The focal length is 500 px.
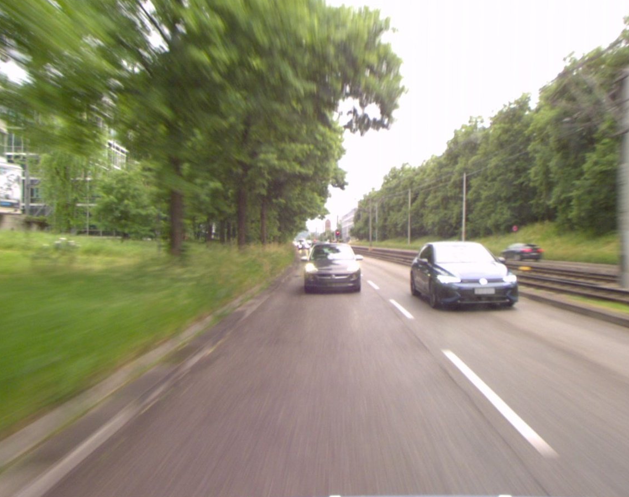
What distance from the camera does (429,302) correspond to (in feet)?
38.7

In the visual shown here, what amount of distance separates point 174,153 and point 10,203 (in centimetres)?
4683

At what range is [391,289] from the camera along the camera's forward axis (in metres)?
16.2

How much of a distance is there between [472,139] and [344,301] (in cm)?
6347

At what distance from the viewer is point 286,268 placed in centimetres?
2572

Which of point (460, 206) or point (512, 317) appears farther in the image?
point (460, 206)

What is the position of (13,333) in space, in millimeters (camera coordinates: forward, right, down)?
(5789, -3343, 948)

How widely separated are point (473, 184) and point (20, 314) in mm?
65260

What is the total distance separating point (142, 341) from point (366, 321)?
17.0 ft

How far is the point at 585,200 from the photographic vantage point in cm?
3798

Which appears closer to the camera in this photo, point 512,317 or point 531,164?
point 512,317

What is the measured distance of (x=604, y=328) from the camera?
8.60 m

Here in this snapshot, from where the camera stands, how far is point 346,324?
10021 mm

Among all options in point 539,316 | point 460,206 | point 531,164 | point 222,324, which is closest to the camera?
point 222,324

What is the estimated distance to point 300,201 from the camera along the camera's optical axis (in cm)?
3883

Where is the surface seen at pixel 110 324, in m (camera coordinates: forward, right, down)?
(6.43, -2.54, 0.94)

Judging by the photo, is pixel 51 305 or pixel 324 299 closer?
pixel 51 305

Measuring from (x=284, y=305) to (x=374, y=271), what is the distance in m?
12.2

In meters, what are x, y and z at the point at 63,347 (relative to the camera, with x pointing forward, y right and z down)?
(5.01, -2.42, 0.96)

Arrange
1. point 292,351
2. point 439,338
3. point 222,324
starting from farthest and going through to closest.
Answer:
point 222,324 > point 439,338 > point 292,351

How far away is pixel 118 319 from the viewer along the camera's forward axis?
6.39 meters

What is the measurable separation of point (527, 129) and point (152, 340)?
59.3 meters

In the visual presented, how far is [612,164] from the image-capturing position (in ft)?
118
